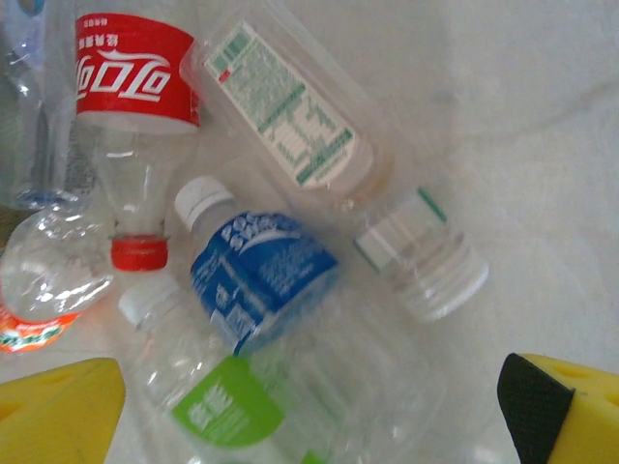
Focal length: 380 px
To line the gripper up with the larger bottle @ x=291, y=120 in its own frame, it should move 0.7 cm to the left and 4.5 cm up.
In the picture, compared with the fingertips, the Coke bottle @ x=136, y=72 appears higher.
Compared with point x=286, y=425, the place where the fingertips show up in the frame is higher.
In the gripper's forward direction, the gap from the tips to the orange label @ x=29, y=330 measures 10.6 cm.
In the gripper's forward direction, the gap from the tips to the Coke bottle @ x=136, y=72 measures 12.6 cm.
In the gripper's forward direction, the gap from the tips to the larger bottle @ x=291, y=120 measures 9.3 cm.
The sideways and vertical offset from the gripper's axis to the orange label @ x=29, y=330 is 16.5 cm to the left and 7.8 cm down.
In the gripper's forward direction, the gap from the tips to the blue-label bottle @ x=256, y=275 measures 7.2 cm.
